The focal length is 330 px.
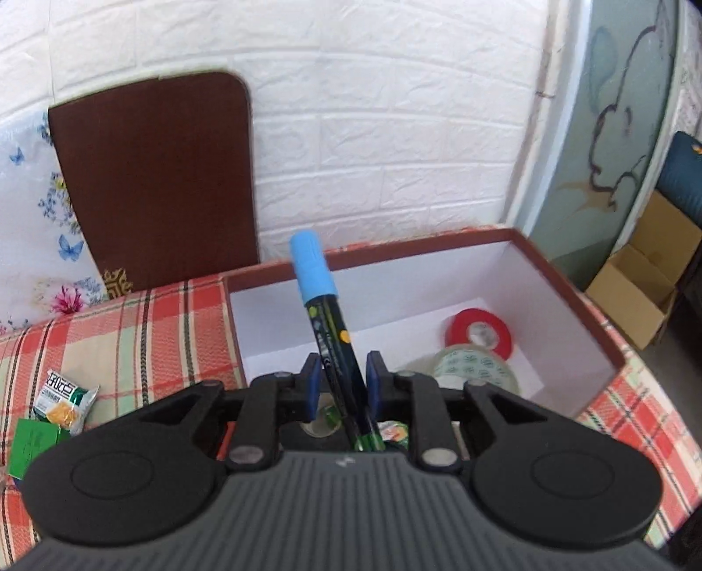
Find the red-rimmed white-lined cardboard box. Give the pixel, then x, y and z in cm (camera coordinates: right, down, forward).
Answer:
(566,286), at (21.3, 0.2, 25.8)

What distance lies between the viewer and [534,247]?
11.36 inches

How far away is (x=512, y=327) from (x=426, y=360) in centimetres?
11.2

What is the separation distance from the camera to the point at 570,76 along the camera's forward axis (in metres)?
0.393

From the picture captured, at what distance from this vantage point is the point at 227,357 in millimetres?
298

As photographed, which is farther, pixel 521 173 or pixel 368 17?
pixel 521 173

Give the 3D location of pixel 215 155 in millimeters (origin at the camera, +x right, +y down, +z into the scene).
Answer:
(-133, -135, 308)

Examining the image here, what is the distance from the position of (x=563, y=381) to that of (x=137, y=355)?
0.432 metres

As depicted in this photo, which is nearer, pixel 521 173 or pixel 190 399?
pixel 190 399

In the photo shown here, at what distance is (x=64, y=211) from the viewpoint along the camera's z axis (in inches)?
10.00

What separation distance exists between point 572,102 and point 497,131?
19.6cm

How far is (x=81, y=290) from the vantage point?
0.316 m

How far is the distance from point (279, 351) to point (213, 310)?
3.63 inches

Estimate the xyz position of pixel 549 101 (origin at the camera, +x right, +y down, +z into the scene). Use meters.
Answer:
(0.383, -0.336, 0.444)

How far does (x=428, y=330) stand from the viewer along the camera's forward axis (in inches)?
13.41

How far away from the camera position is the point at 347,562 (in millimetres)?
36

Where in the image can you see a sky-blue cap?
(313, 267)

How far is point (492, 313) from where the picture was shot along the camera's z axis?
35.5 centimetres
